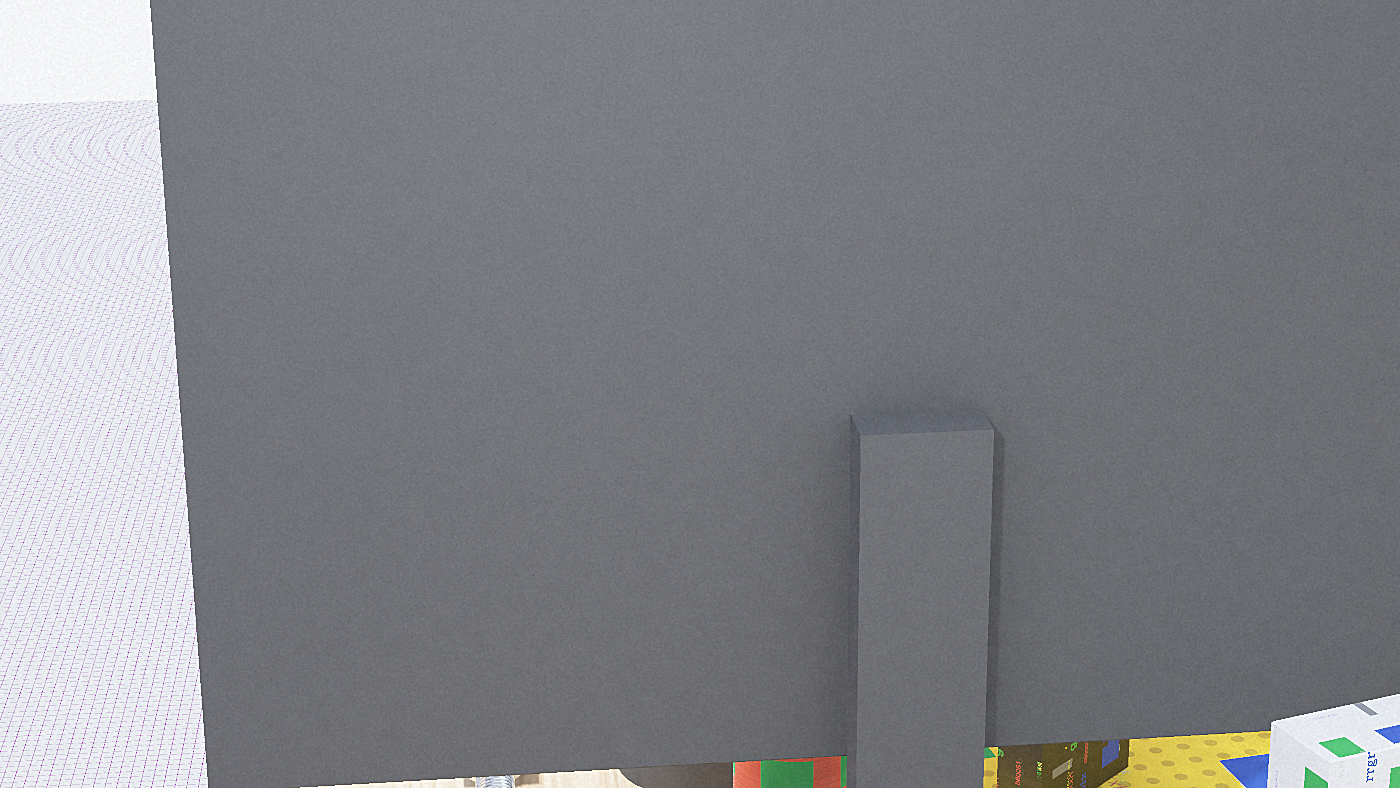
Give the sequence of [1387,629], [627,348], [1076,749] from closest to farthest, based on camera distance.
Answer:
[627,348]
[1387,629]
[1076,749]

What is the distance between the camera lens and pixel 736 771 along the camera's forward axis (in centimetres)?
133.0

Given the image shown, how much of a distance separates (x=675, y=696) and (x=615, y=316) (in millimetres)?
173

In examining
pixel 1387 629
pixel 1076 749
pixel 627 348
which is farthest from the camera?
pixel 1076 749

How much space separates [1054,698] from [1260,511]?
0.12 metres

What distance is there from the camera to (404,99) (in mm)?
1083

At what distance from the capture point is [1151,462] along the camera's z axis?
1170 mm

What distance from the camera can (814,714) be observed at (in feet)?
3.91

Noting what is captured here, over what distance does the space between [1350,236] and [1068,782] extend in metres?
0.38

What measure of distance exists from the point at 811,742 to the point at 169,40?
40.3 cm

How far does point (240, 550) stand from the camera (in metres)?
1.14

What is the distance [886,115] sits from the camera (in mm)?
1107

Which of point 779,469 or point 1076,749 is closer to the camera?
point 779,469

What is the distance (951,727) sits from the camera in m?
1.17

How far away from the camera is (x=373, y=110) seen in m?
1.08

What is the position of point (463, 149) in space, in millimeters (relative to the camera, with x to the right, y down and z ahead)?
(-93, -96, 1092)

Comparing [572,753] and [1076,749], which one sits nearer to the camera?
[572,753]

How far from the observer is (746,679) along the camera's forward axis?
3.880ft

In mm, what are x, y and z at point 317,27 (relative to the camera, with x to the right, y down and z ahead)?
(-148, -142, 1070)

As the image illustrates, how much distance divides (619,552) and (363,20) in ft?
0.81

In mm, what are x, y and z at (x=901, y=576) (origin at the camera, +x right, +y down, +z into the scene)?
(83, 75, 1146)

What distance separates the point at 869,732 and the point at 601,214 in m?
0.25

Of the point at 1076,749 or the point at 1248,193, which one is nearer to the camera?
the point at 1248,193
